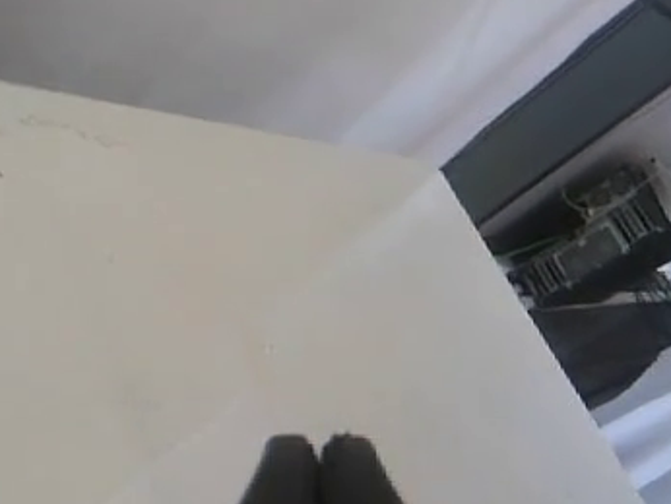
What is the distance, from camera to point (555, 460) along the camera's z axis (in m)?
0.738

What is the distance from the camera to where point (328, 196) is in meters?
0.739

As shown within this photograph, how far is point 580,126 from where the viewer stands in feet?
8.031

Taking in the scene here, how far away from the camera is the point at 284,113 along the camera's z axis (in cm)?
83.3

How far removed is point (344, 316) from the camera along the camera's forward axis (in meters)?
0.646

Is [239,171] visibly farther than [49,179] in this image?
Yes

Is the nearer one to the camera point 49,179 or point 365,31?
point 49,179

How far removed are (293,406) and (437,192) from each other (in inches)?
15.75

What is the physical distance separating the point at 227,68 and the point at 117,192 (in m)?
0.222

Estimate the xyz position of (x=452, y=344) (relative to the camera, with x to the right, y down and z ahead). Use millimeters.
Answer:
(90, 71, 733)

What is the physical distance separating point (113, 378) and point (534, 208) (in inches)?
88.64

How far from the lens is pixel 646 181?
8.298ft

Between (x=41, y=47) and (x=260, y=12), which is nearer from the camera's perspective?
(x=41, y=47)

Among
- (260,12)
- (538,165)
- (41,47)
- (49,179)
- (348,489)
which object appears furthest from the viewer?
(538,165)

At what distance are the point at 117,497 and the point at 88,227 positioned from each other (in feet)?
0.523

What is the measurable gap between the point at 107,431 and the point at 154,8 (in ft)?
1.062

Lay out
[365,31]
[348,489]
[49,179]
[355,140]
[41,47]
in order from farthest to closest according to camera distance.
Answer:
1. [355,140]
2. [365,31]
3. [41,47]
4. [49,179]
5. [348,489]

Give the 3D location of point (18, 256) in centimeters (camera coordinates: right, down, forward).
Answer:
(-15.5, 0.2, 46.3)

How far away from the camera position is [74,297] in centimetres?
47.3

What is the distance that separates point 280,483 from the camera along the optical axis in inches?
3.95

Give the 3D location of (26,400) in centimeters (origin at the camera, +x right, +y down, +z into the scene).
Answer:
(-13.5, 6.5, 41.4)

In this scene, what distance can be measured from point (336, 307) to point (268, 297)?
6.6 cm

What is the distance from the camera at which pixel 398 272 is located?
0.744m
